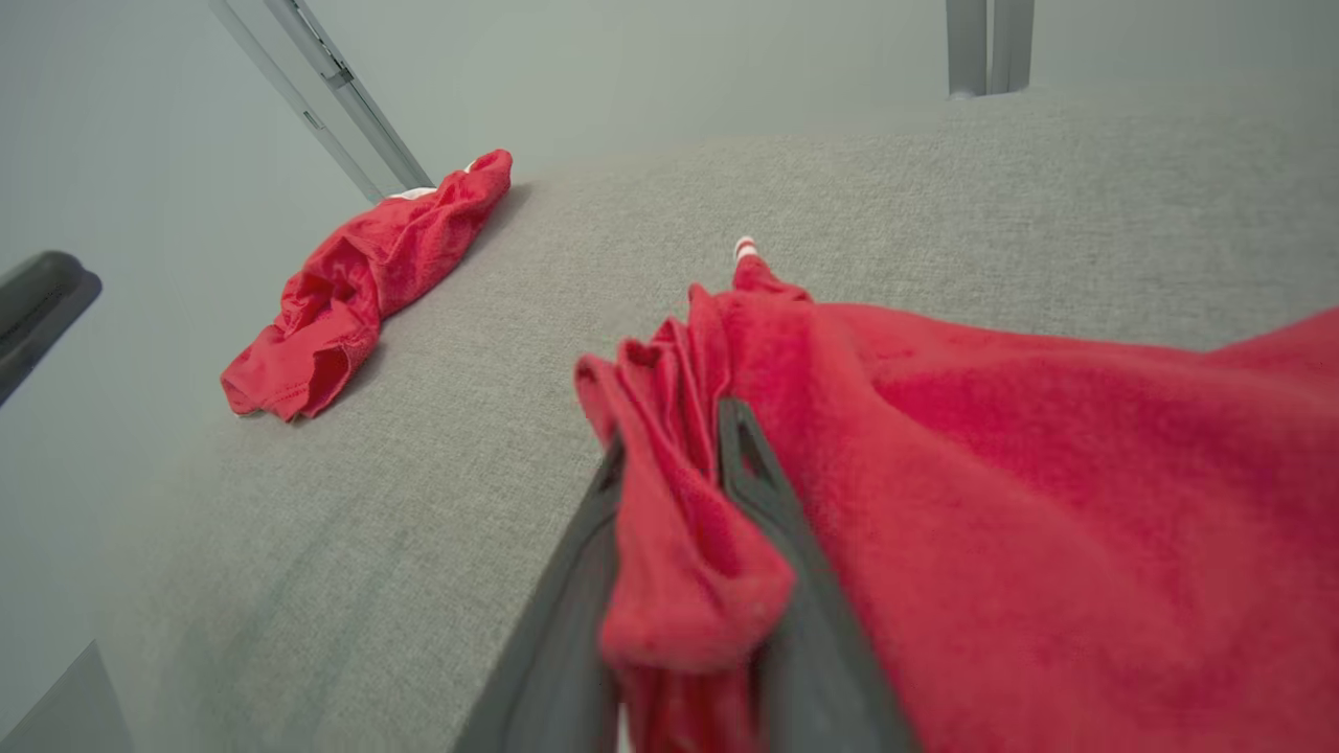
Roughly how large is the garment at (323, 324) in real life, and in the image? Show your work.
Physical size ≈ 23.5 cm
Opposite edges: (243, 412), (464, 171)
Apparent size = √((464 - 243)² + (412 - 171)²) = 327 px
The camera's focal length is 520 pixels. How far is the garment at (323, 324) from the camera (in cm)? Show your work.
Distance from the camera = focal length · physical size / apparent size = 520 · 23.5 / 327 = 37.4 cm
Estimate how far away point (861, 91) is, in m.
0.61
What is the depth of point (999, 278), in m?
0.18
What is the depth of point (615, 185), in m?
0.37
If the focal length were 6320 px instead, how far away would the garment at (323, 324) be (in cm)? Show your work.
Distance from the camera = focal length · physical size / apparent size = 6320 · 23.5 / 327 = 454.2 cm
